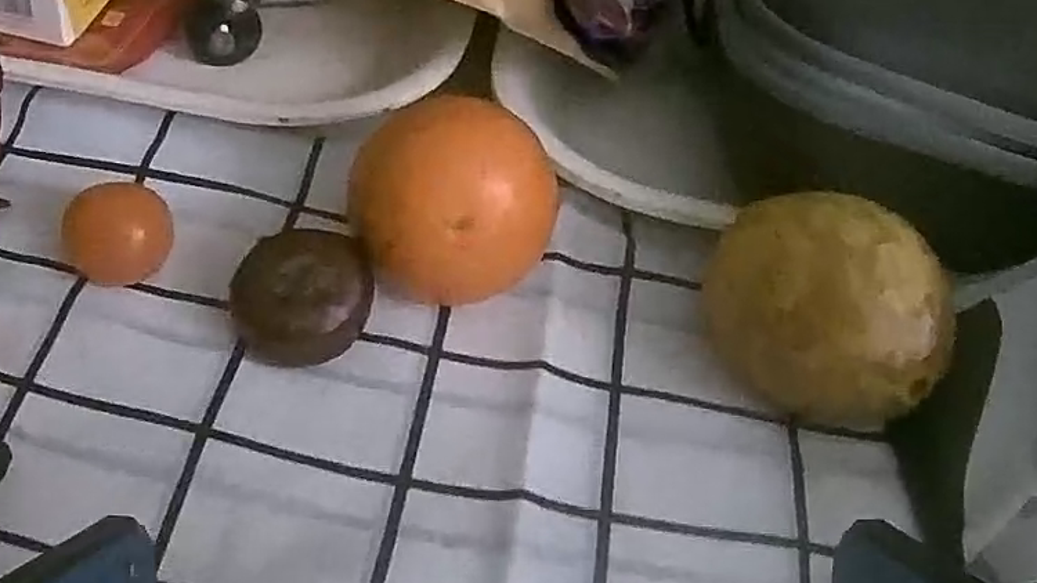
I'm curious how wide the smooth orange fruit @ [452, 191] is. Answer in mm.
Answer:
48 mm
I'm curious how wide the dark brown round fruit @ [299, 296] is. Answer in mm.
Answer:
34 mm
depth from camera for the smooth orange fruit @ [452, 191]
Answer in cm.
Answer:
23.7 cm
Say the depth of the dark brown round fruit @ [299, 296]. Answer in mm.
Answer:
237 mm
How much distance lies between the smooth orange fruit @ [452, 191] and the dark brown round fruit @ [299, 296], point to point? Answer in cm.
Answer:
4.3 cm
